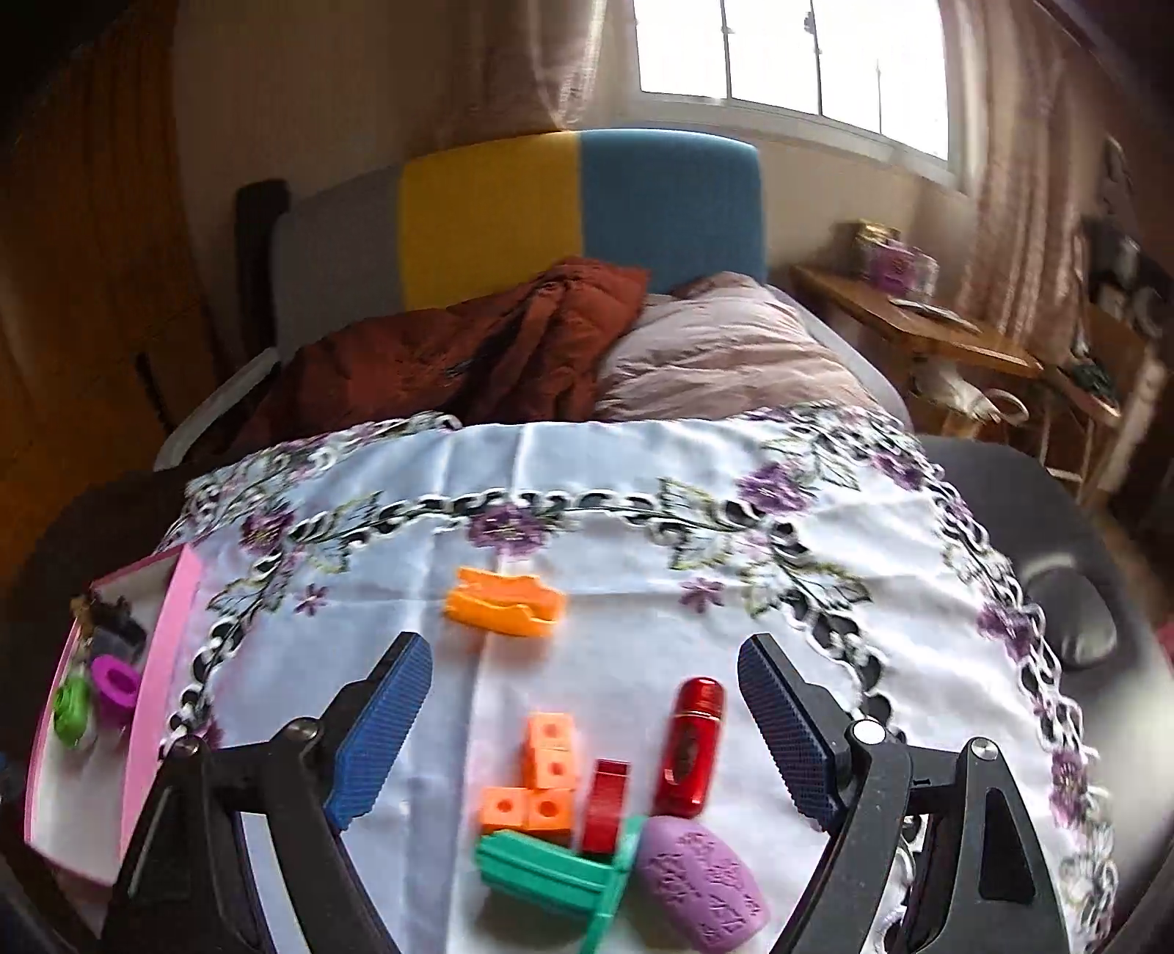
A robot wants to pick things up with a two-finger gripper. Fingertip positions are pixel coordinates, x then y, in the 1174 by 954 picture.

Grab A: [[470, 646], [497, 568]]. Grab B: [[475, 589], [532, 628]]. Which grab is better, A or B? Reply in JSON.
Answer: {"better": "A", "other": "too_narrow"}

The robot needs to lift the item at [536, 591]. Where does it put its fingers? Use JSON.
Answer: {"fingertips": [[500, 650], [509, 571]]}

